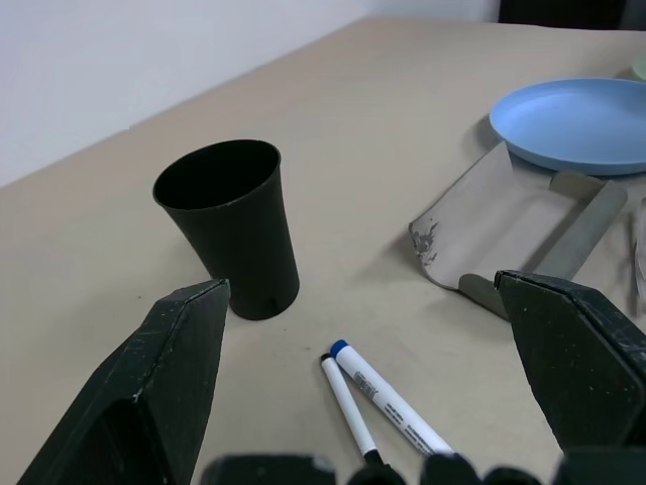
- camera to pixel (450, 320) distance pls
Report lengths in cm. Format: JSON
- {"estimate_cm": 26.0}
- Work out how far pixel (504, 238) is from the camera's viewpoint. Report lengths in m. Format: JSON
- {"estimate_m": 0.302}
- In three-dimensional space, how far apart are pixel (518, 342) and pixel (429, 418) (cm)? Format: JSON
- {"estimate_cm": 14.0}
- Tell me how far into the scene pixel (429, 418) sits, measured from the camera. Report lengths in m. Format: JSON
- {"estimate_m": 0.216}
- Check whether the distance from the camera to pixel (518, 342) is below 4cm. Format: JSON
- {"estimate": false}
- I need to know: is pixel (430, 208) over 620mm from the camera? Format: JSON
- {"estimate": false}
